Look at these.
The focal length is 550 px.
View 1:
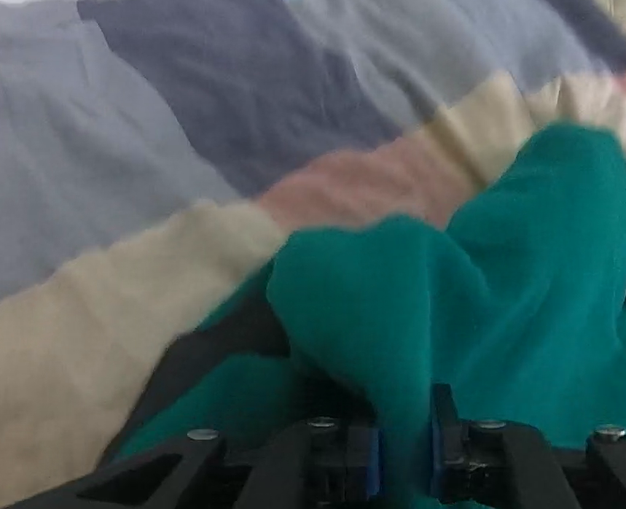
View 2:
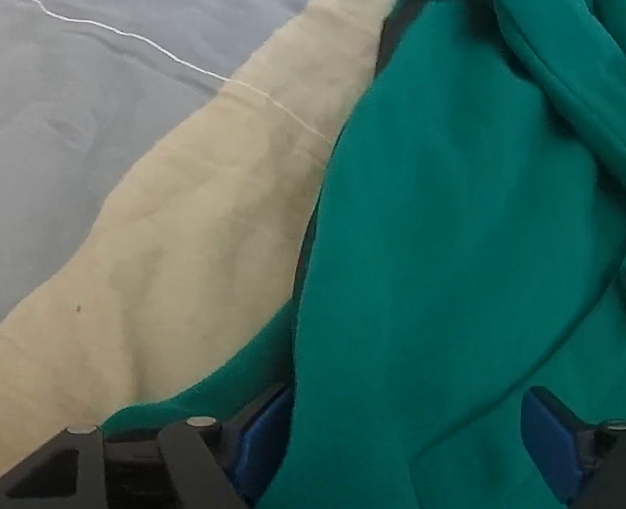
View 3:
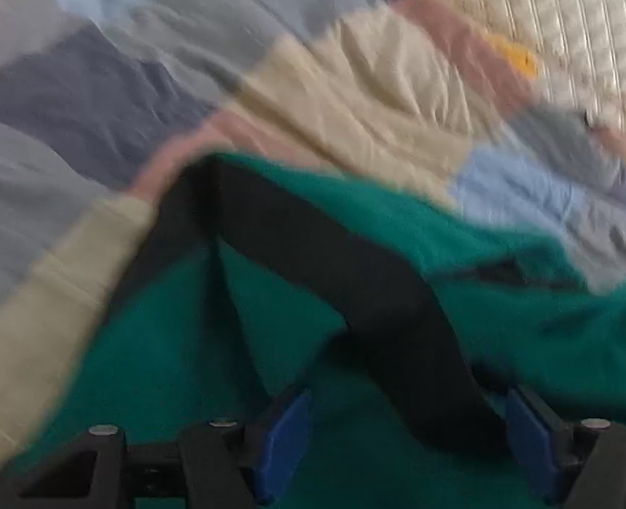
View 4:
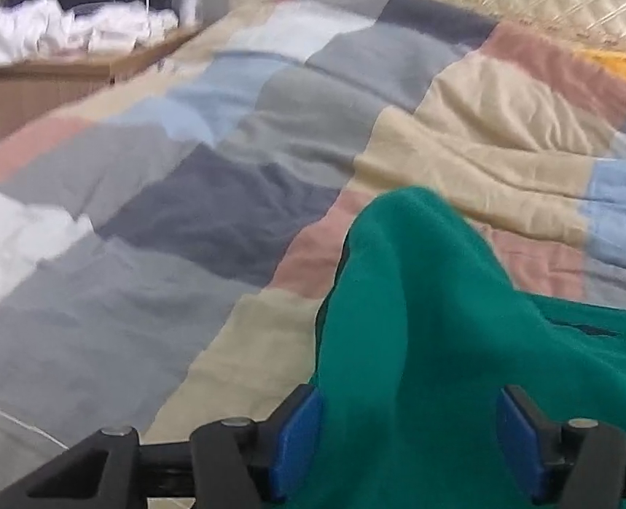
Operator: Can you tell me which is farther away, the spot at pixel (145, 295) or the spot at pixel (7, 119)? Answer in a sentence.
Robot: The spot at pixel (7, 119) is further.
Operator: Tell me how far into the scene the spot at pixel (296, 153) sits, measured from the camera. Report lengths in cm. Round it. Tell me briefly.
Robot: 59 centimeters.
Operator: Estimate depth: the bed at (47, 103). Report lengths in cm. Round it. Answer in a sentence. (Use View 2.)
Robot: That's 23 centimeters.
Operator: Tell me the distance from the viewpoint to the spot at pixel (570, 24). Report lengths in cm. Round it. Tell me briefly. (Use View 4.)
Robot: Around 89 centimeters.
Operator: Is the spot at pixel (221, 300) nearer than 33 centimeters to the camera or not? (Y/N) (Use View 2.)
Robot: Y.
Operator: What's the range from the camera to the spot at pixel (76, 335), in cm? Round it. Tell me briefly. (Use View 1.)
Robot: About 17 centimeters.
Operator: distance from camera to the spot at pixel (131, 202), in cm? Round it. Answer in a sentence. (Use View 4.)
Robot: The spot at pixel (131, 202) sits about 48 centimeters away.
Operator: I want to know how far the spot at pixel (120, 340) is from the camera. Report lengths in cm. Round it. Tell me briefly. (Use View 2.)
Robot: Depth: 18 centimeters.
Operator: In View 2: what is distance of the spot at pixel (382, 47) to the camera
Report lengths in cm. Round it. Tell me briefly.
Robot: Approximately 29 centimeters.
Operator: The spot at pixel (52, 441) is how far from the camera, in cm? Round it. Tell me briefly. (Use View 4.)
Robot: Maybe 27 centimeters.
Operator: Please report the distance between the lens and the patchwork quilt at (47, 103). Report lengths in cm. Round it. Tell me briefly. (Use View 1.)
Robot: Maybe 22 centimeters.
